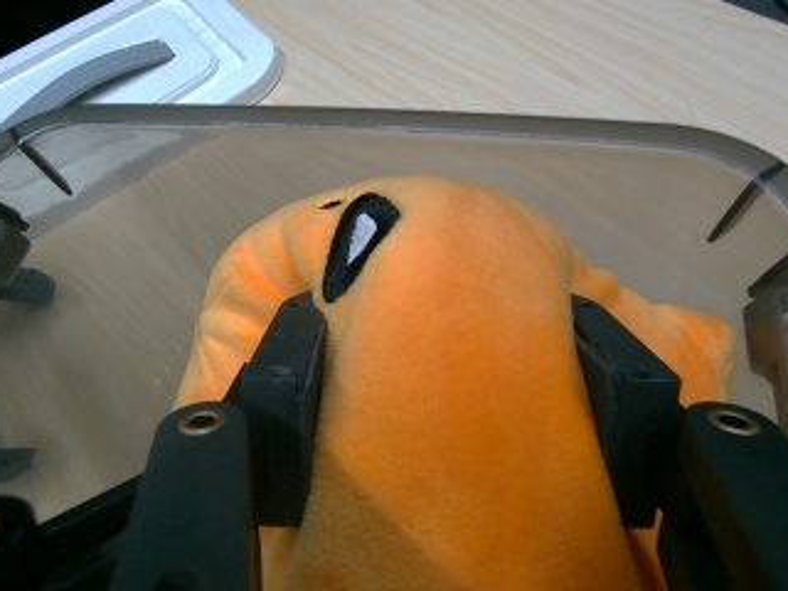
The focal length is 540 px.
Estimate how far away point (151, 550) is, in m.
0.05
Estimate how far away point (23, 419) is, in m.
0.26
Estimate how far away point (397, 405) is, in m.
0.08
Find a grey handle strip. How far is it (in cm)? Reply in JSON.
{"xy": [136, 57], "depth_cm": 36.7}
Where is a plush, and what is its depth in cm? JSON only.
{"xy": [461, 501], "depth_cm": 7.2}
